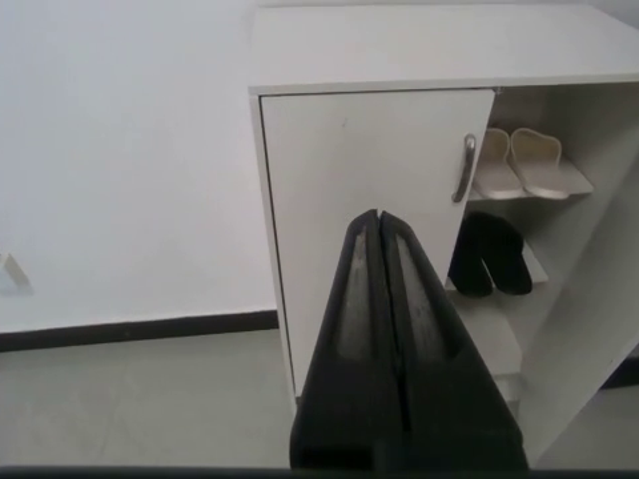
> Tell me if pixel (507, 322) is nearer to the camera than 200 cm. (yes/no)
yes
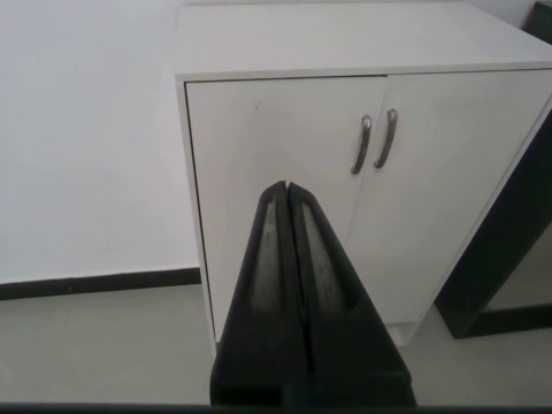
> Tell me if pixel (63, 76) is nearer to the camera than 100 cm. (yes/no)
yes
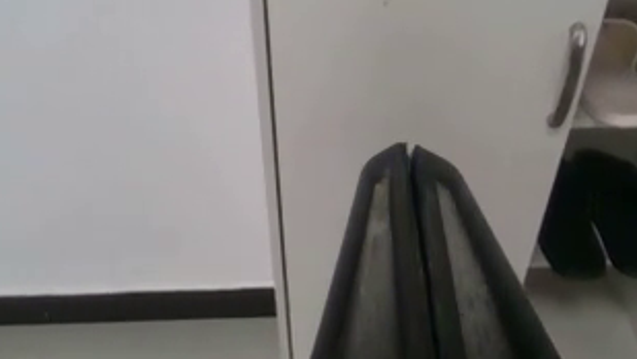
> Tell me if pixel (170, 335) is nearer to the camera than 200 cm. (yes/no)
yes
